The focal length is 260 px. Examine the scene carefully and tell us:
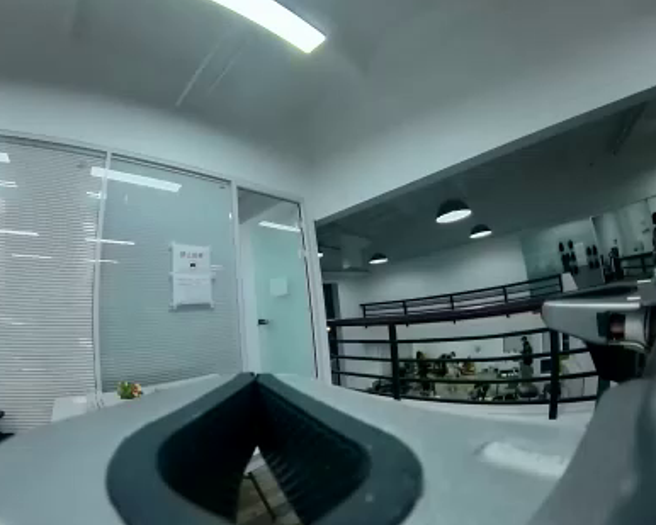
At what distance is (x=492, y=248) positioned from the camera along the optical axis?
6064 mm

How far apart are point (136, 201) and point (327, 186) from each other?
2.00m

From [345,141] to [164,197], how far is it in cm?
199.8

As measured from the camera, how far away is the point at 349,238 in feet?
20.08

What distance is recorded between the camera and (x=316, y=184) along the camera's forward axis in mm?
2957

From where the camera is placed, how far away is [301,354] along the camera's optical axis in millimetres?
2722

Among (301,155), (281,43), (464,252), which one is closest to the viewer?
(281,43)

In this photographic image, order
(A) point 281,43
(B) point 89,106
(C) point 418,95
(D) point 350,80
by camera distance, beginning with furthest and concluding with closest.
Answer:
(D) point 350,80 → (C) point 418,95 → (A) point 281,43 → (B) point 89,106

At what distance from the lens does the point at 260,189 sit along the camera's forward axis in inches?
93.24

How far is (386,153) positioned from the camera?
8.031 ft

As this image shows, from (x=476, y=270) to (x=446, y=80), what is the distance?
5.25 meters

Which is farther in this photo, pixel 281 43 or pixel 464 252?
pixel 464 252

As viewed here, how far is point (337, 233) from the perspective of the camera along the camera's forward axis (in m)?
5.79

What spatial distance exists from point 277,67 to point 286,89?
1.077ft

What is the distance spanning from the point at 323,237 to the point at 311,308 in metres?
2.95

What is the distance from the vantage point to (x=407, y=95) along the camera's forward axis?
2269mm

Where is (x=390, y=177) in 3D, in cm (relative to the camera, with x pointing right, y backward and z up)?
(60.9, -243.3, 79.5)

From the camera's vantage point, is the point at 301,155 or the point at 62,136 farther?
the point at 301,155

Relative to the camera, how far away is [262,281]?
122.02 inches

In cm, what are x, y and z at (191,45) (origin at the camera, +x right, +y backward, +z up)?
(-109.6, -162.7, 198.4)

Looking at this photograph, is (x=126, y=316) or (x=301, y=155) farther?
(x=301, y=155)

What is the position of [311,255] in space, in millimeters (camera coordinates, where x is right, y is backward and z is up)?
(-172, -2816, 73)

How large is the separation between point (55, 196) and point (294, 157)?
96.38 inches
